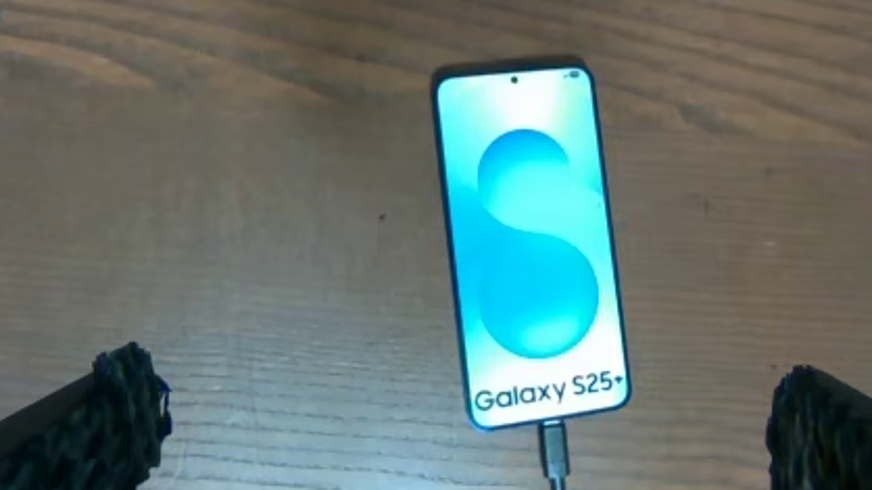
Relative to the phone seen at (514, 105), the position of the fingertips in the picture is lower.
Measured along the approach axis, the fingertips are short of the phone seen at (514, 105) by 9 in.
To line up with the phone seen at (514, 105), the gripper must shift right.
